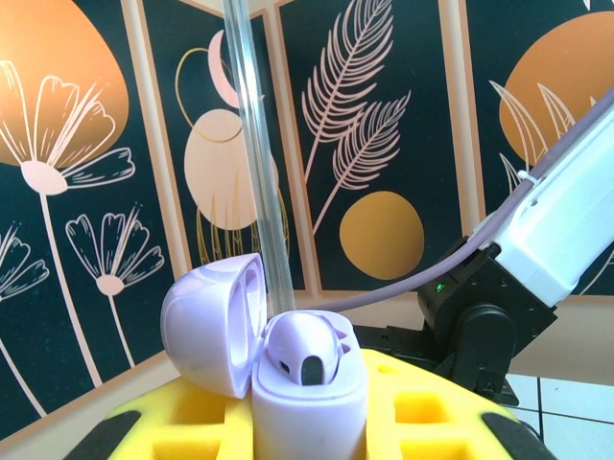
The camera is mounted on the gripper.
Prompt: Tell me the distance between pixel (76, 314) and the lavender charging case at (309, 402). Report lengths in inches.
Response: 22 in

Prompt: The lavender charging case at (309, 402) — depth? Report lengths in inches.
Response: 2 in

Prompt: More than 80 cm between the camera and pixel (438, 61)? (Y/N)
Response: N

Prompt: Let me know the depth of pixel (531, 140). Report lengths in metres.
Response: 0.60 m

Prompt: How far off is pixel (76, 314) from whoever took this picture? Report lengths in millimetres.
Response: 515 mm

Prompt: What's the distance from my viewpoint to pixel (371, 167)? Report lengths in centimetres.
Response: 75 cm

